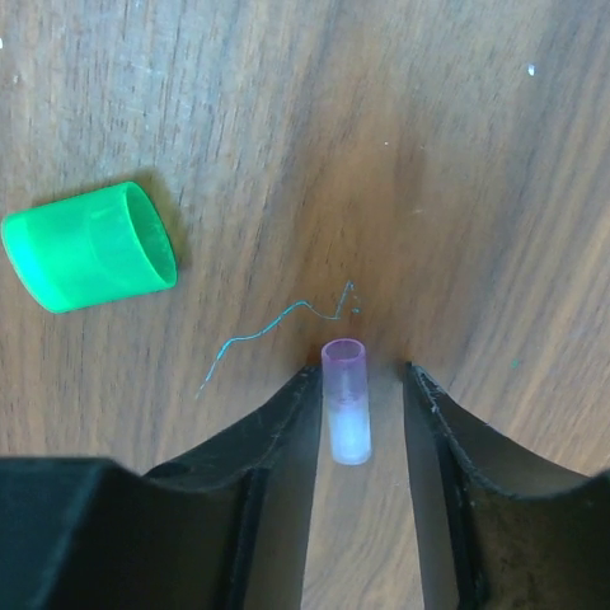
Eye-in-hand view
Consider two statements: the thin teal scribble is to the right of the green cap located at (89,247), and the thin teal scribble is to the left of the green cap located at (89,247). Which statement fails, the first claim or the second claim?

the second claim

If this photo were flipped left to right, would the thin teal scribble appear to the right or left of the green cap located at (89,247)?

left

